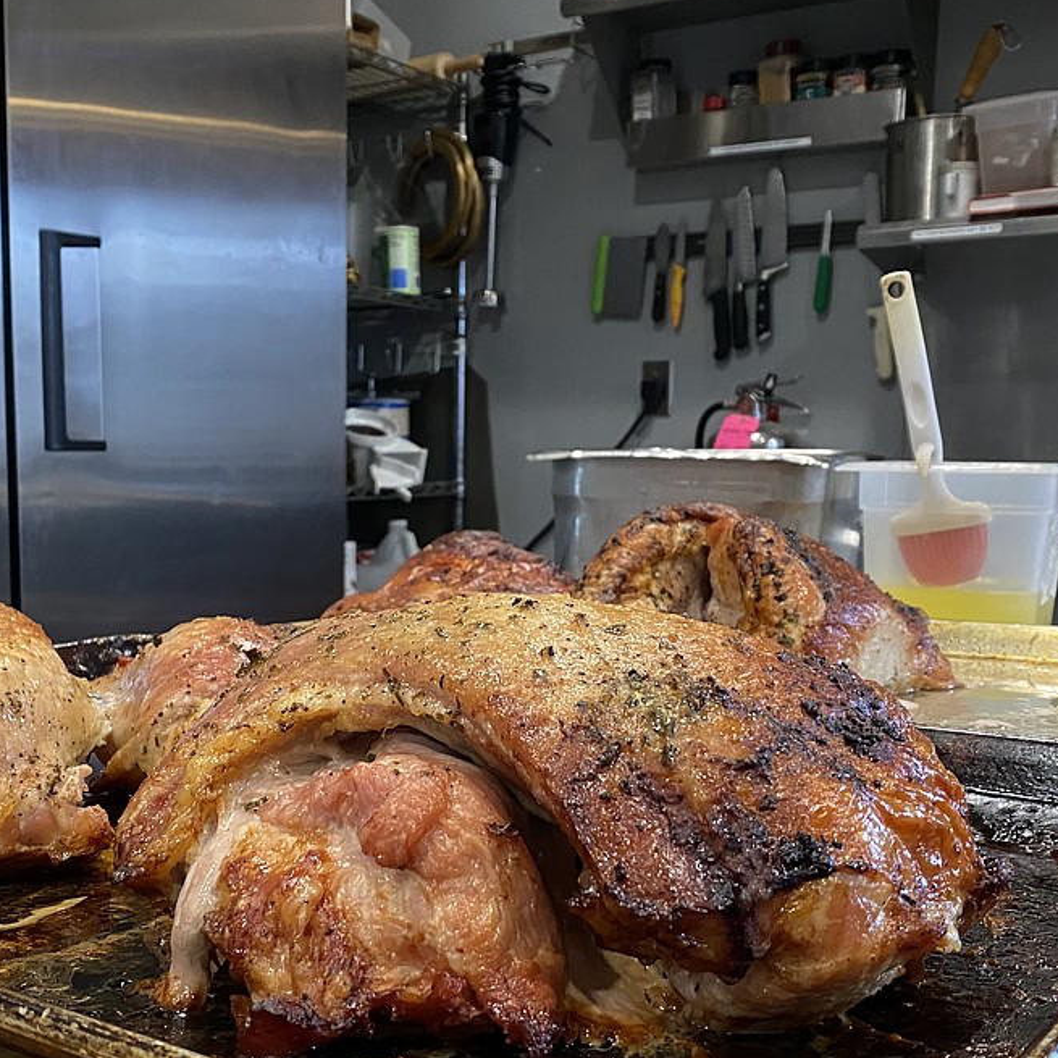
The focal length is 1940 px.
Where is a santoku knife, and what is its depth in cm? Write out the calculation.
Location: (769, 252)
Edge pixels: (763, 341), (777, 168)
Apparent size = √((777 - 763)² + (341 - 168)²) = 174 px
Real size ≈ 25.4 cm
Depth = focal length · real size / apparent size = 1940 · 25.4 / 174 = 283.2 cm
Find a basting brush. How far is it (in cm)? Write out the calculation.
Location: (936, 512)
Edge pixels: (894, 270), (952, 583)
Apparent size = √((952 - 894)² + (583 - 270)²) = 318 px
Real size ≈ 29.0 cm
Depth = focal length · real size / apparent size = 1940 · 29.0 / 318 = 176.9 cm
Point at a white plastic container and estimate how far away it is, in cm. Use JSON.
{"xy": [1010, 537], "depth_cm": 175.9}
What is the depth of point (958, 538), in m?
1.779
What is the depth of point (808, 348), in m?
2.851
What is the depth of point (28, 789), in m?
1.044
